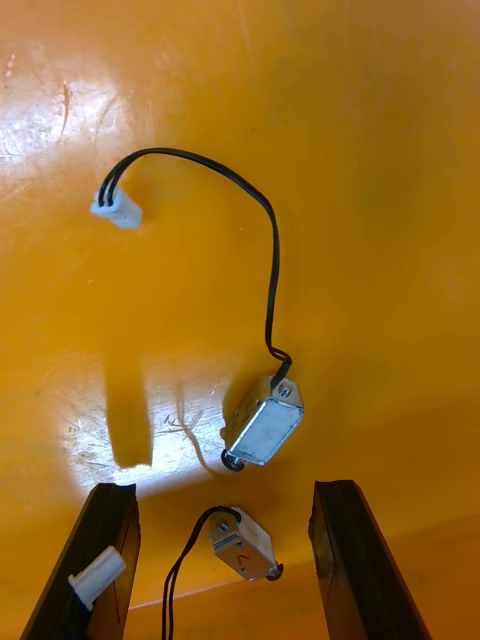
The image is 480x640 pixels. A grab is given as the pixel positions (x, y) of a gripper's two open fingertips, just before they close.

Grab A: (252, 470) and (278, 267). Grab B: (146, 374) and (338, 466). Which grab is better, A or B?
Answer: B

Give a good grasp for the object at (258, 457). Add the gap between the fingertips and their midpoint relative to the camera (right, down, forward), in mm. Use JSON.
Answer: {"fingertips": [[195, 399], [311, 442]], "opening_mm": 35, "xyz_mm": [7, 29, 101]}

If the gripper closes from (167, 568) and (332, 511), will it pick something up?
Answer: Yes

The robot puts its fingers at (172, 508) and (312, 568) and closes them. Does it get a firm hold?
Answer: No

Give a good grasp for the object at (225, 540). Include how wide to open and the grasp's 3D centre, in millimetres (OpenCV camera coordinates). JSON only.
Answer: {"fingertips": [[205, 562], [294, 514]], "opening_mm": 34, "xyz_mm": [6, 71, 121]}

